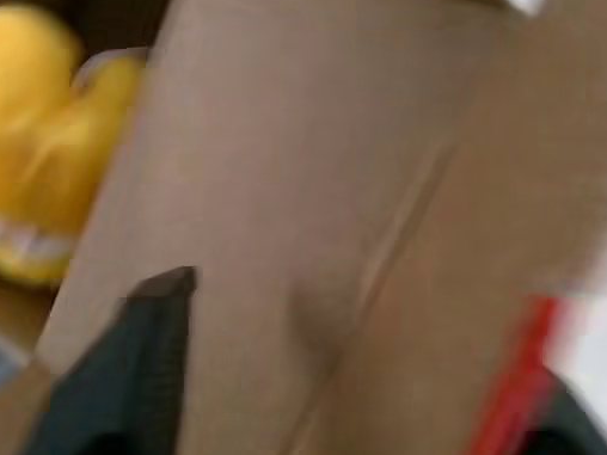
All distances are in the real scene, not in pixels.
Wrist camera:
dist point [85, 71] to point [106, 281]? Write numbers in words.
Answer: eighty-seven millimetres
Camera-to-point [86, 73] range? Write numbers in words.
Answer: one hundred eighty-two millimetres
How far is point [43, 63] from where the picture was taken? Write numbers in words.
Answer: one hundred seventy-seven millimetres
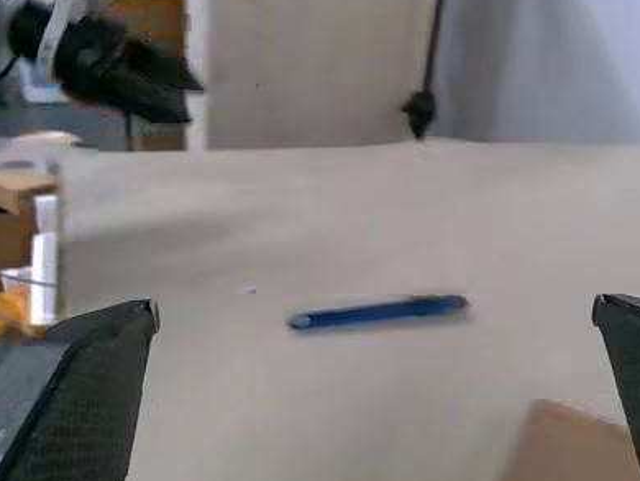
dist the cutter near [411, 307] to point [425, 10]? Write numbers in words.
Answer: eight hundred eleven millimetres
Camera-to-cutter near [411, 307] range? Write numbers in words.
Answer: four hundred seventeen millimetres
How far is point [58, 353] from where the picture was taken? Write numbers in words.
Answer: seventy-three millimetres
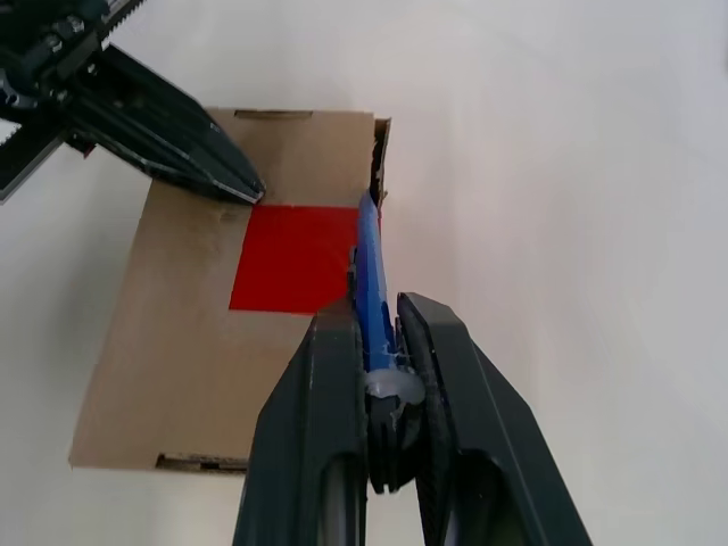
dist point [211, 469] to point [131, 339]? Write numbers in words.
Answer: fifty-one millimetres
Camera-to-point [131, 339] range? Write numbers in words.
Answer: one hundred forty-seven millimetres
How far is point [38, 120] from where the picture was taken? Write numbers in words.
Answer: one hundred fifty-five millimetres
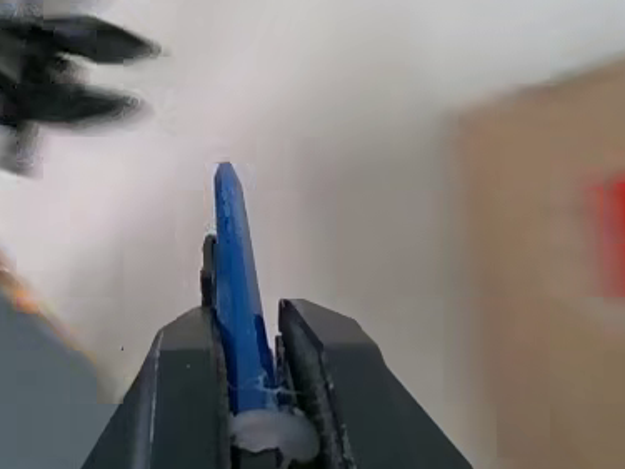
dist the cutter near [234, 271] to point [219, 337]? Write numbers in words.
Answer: twenty millimetres
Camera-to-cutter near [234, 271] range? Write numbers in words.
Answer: ninety-six millimetres
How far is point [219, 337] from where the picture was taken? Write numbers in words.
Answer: seventy-eight millimetres
